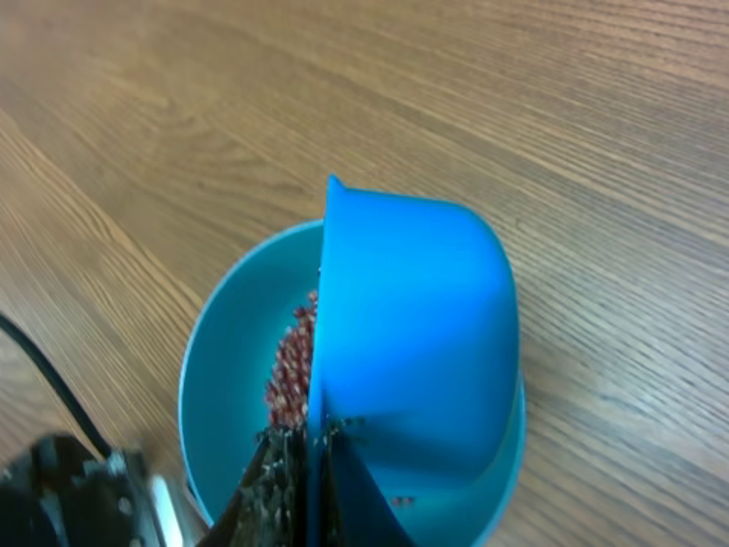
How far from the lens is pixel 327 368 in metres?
0.10

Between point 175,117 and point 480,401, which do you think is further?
point 175,117

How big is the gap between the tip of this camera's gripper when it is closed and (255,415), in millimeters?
201

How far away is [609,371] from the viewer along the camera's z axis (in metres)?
0.28

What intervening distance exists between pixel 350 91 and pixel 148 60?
0.785 feet

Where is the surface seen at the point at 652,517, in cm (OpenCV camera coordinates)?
(14.2, 12.1, 25.8)

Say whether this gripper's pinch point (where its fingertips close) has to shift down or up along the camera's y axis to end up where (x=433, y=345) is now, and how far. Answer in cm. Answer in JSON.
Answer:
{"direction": "up", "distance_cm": 2.0}

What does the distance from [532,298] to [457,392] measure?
0.21 meters

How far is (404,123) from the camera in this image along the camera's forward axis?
35.9 cm

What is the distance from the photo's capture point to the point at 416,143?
352 millimetres

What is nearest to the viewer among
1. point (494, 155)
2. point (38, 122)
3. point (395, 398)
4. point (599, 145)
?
point (395, 398)

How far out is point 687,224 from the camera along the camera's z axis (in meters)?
0.28

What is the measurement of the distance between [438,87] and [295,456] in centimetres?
33.1

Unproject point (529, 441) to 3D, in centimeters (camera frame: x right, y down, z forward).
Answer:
(9.1, 9.4, 28.3)

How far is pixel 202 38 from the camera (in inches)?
17.97

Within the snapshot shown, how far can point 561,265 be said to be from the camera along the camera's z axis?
0.986ft

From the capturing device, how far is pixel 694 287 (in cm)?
27.6

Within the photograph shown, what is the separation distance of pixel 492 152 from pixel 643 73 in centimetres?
9.6

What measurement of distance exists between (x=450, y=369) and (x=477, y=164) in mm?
255

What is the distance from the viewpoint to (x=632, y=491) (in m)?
0.26

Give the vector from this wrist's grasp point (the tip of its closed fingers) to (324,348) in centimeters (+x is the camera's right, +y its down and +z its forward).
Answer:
(0.1, -2.0, 0.2)

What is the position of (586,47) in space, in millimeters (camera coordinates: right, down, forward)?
(142, -145, 327)

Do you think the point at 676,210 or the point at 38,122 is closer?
the point at 676,210

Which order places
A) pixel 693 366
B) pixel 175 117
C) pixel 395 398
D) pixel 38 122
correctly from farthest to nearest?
pixel 38 122, pixel 175 117, pixel 693 366, pixel 395 398

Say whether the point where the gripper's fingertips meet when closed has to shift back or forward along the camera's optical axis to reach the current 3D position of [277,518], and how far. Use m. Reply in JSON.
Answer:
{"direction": "back", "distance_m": 0.036}

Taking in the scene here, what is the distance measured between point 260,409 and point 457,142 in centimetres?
21.7

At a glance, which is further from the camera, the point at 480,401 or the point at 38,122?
the point at 38,122
